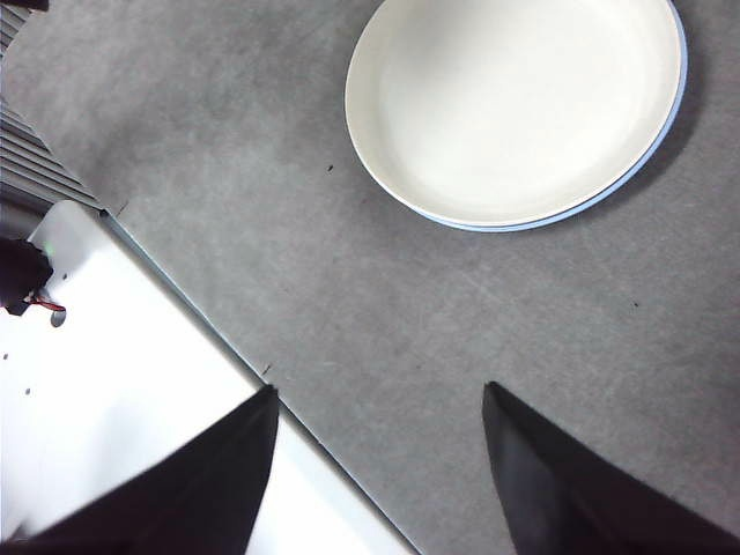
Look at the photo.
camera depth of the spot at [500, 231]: 33.6 cm
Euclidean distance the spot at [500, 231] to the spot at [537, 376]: 9.4 cm
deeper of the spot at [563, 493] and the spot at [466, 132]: the spot at [466, 132]
